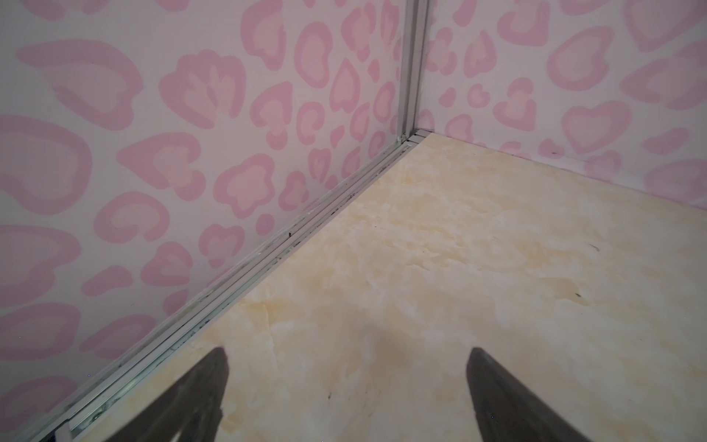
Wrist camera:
the wall located at (152, 153) depth: 24.0 centimetres
sensor-to-pixel (636, 128) distance: 34.4 centimetres
camera-to-pixel (336, 381) distance: 21.6 centimetres
farther item, pixel (502, 291) vs pixel (495, 93): pixel (495, 93)
distance from camera to pixel (441, 193): 37.5 centimetres
depth of pixel (523, 330): 23.2 centimetres
range to pixel (620, 274): 26.2 centimetres
distance between the wall located at (152, 153) and pixel (502, 291): 37.6 centimetres
